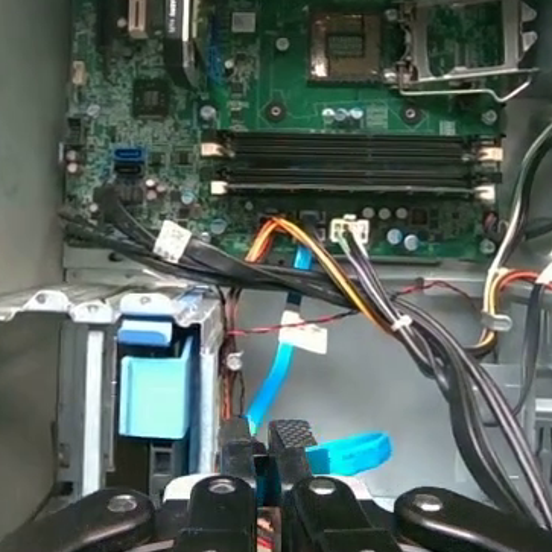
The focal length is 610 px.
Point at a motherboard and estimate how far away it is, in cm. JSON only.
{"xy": [303, 40], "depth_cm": 34.2}
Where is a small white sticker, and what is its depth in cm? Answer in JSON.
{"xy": [303, 336], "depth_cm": 29.2}
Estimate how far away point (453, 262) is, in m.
0.340
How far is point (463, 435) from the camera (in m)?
0.237
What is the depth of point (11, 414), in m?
0.288
